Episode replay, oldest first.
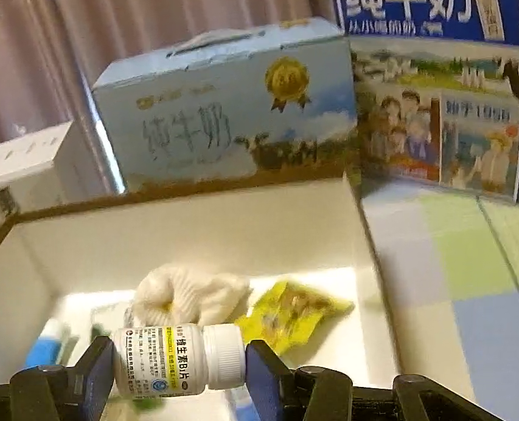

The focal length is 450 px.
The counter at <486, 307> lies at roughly 0.381 m from the camera.
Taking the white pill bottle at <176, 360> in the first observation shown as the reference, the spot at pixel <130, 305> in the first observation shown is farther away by 0.278 m.
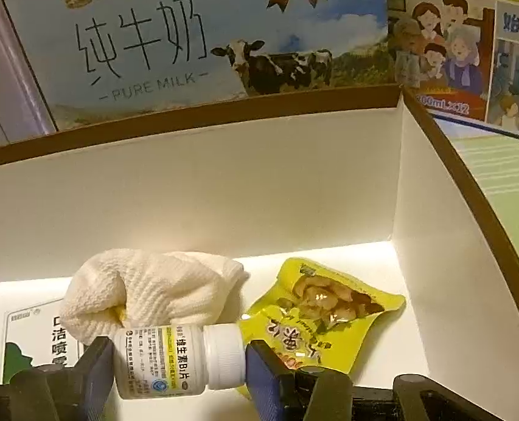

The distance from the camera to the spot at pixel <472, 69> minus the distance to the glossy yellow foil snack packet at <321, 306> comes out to 0.111 m.
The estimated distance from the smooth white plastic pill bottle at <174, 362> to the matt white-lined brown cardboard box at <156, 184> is 0.145 m.
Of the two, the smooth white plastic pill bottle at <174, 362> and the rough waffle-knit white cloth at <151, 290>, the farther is the rough waffle-knit white cloth.
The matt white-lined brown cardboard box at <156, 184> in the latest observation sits 0.261 m from the camera.
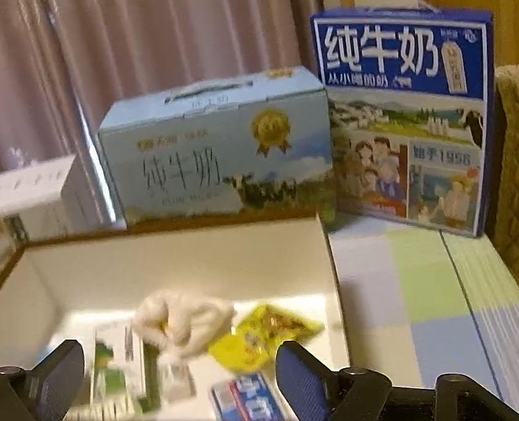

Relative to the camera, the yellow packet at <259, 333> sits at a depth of 0.454 m.
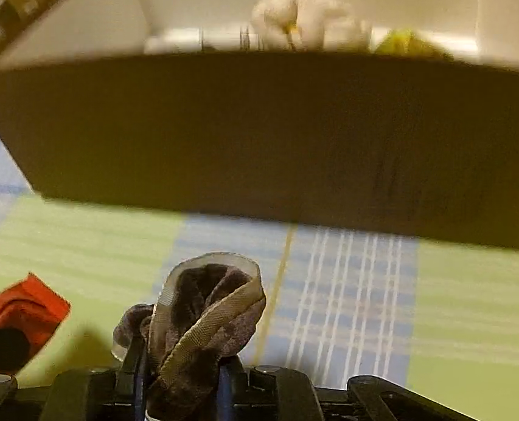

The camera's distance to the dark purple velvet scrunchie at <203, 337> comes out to 0.112 m.
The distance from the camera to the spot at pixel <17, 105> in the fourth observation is 0.243 m.
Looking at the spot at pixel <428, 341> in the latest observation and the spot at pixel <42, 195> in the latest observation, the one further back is the spot at pixel <42, 195> in the latest observation.
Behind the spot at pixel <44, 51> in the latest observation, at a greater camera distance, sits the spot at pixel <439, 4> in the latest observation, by 0.064 m.
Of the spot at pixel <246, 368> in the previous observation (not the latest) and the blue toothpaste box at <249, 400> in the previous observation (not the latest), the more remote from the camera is the spot at pixel <246, 368> in the previous observation (not the latest).
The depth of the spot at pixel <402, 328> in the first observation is 0.381 m.
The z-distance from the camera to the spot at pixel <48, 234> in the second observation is 0.282 m.
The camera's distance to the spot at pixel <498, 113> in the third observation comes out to 0.584 m.
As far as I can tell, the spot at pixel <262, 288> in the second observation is 0.288 m from the camera.
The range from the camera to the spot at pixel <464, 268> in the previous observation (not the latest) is 0.524 m.
